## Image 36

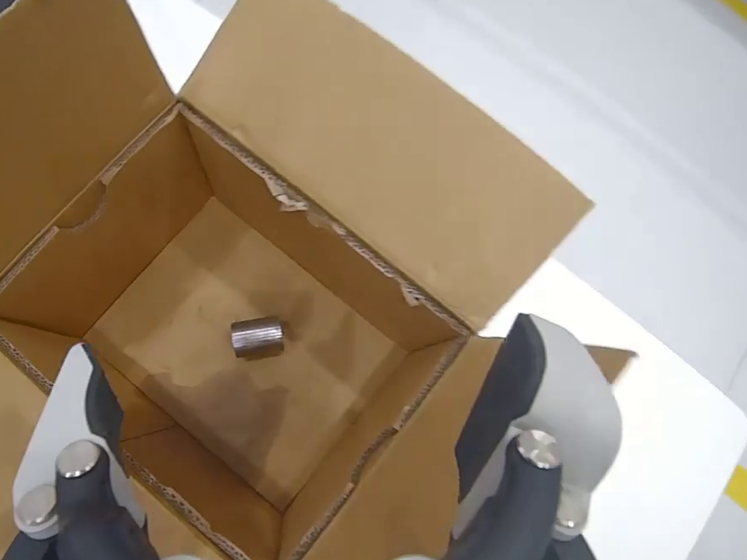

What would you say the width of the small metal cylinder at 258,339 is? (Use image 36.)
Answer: Probably around 56 mm.
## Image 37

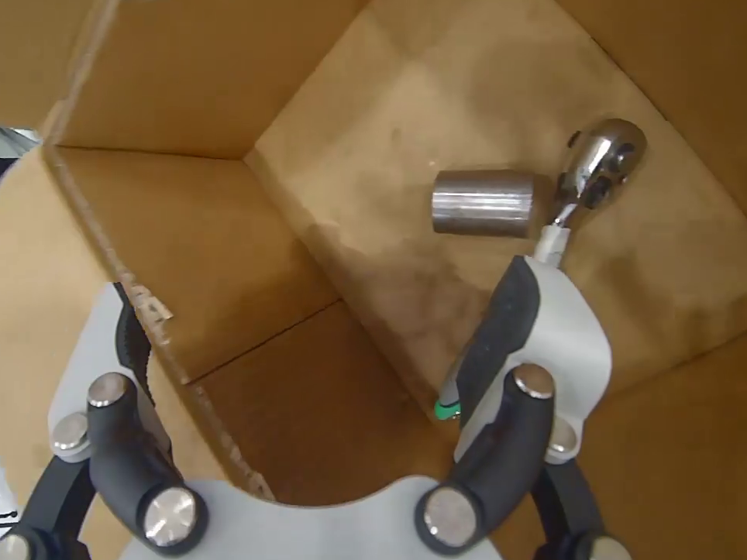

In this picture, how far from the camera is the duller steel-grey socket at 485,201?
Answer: It's roughly 209 mm from the lens.
